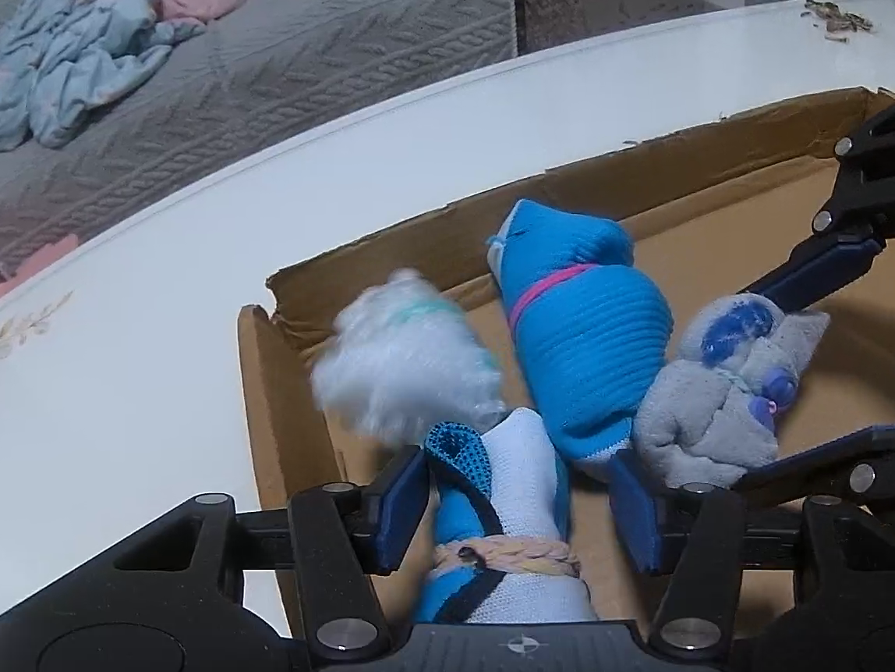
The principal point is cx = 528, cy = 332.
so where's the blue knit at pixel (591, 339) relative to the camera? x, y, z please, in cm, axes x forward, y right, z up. (17.1, 1.9, -0.3)
